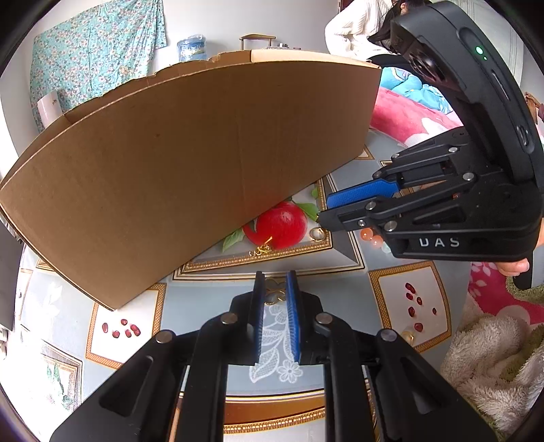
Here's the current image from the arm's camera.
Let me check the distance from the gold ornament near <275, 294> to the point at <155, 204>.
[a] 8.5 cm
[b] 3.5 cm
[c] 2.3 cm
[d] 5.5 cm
[a]
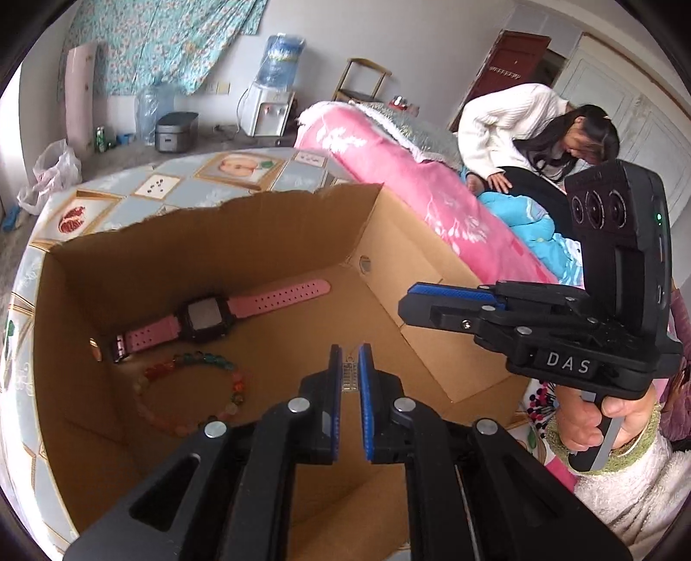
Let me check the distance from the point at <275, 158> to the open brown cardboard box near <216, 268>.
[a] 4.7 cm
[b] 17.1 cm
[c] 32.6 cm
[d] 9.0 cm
[c]
